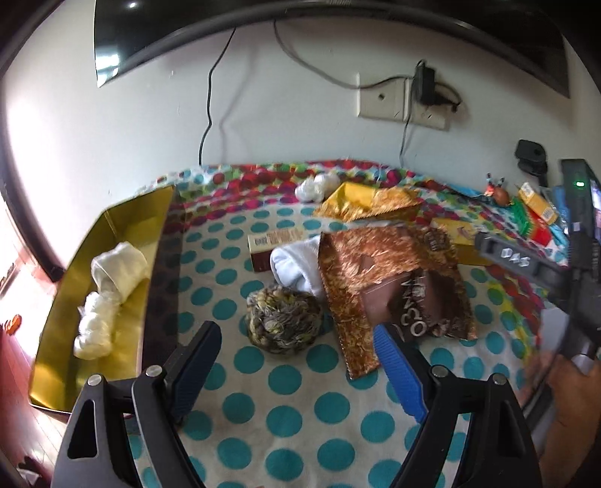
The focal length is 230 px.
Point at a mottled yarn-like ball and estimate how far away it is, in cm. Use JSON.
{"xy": [283, 319], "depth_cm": 14.1}
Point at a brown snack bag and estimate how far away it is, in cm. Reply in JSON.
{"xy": [394, 285], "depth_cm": 15.3}
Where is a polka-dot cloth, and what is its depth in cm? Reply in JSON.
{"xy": [301, 413], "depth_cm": 13.4}
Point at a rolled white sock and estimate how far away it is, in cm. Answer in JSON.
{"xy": [296, 266], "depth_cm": 18.6}
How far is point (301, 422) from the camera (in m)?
0.129
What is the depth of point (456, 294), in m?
0.162
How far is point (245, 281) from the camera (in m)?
0.231
